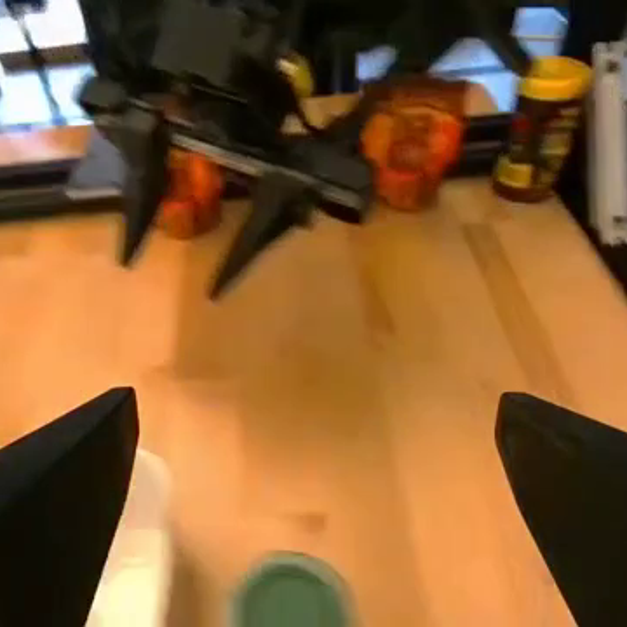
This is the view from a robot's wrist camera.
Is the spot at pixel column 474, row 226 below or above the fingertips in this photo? Above.
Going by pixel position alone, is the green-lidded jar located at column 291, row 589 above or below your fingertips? Below.
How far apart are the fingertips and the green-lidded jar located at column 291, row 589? 10.0 centimetres.
